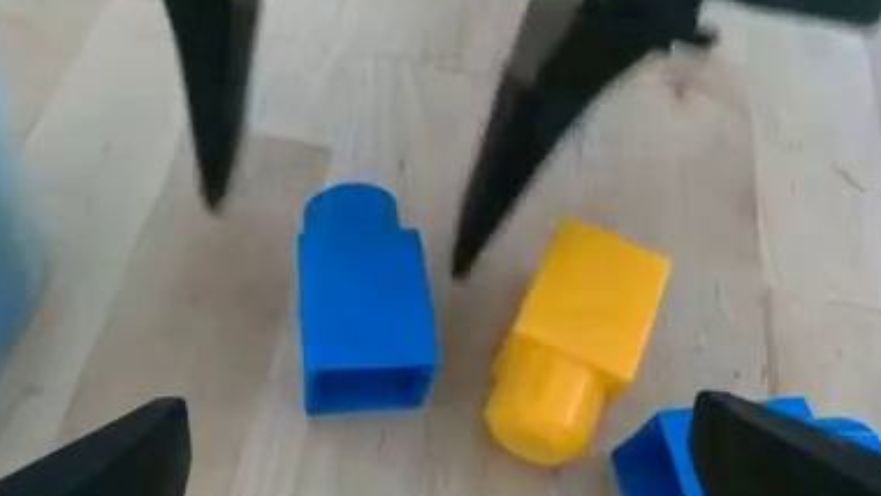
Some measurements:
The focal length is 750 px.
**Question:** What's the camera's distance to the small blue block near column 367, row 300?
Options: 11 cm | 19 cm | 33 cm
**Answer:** 19 cm

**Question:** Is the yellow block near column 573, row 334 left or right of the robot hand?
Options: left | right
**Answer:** right

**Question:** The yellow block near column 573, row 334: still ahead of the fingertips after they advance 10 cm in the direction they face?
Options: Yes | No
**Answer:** No

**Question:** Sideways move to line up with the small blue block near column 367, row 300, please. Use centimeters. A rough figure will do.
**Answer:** left: 1 cm

